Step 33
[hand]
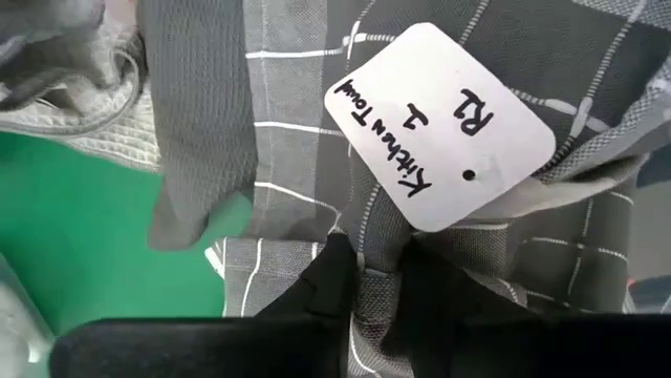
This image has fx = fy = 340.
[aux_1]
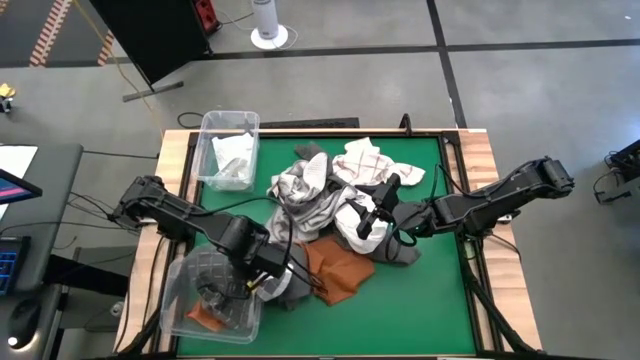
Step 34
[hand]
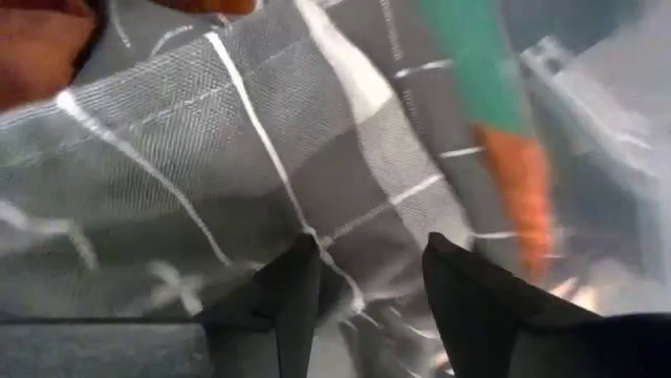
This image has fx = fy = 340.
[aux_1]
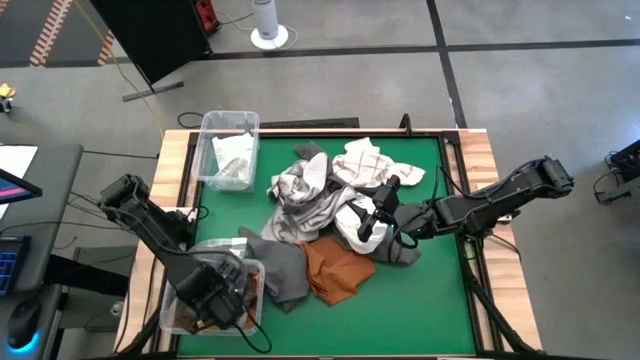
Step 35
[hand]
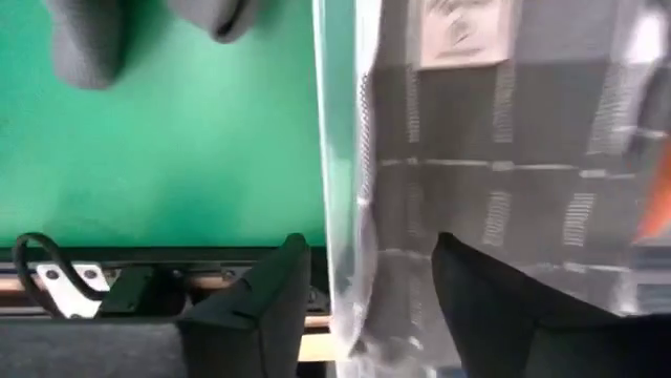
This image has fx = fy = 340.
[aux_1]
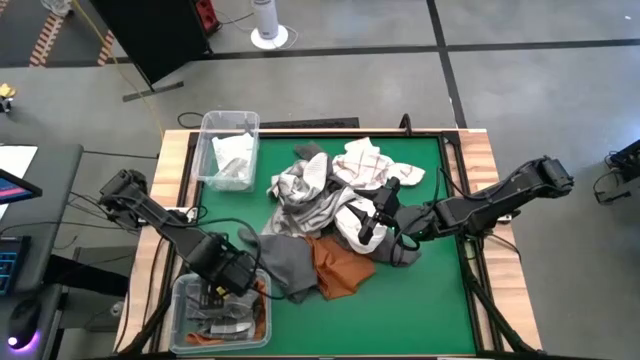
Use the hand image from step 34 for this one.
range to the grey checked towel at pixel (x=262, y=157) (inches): 3.8
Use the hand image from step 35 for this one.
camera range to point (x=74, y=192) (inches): 10.4
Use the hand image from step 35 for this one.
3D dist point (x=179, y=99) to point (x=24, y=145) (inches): 4.7
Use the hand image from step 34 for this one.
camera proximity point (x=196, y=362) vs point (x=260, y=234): point (x=196, y=362)
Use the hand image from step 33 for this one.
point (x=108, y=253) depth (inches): 11.6
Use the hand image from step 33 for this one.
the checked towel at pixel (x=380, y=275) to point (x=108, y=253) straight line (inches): 11.7
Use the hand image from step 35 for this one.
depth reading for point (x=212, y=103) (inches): 9.3
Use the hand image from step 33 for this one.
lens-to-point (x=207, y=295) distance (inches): 12.9
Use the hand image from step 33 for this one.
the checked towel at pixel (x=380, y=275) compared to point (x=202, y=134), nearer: checked towel at pixel (x=380, y=275)
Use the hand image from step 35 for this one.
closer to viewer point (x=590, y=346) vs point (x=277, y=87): point (x=590, y=346)
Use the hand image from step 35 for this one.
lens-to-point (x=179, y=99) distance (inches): 9.1
